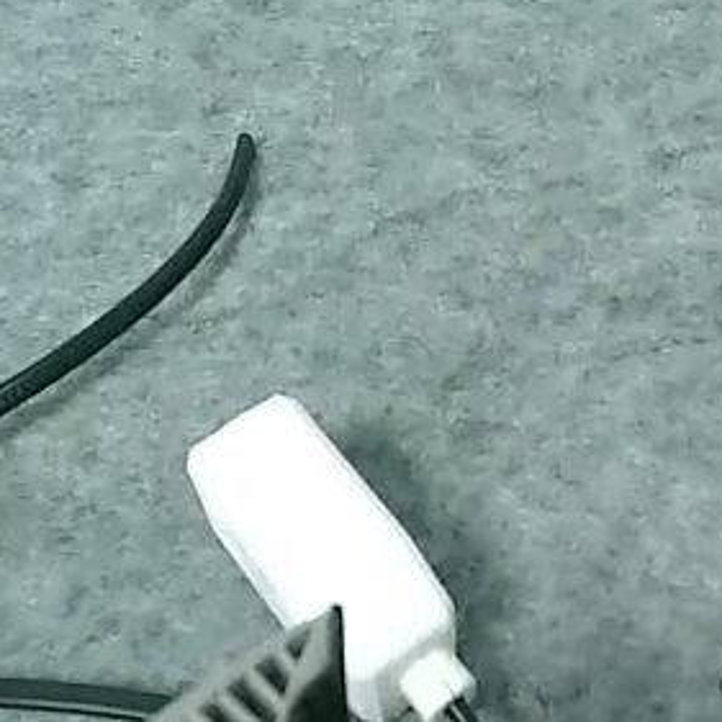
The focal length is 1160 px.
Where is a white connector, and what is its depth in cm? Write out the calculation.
Position in the image: (312, 538)
Edges: (230, 423), (441, 711)
Apparent span = √((441 − 230)² + (711 − 423)²) = 357 px
Actual span ≈ 5.9 cm
Depth = focal length × actual span / apparent span = 1160 × 5.9 / 357 = 19.2 cm
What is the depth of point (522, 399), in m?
0.224
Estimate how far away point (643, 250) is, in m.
0.237
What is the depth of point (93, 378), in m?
0.243
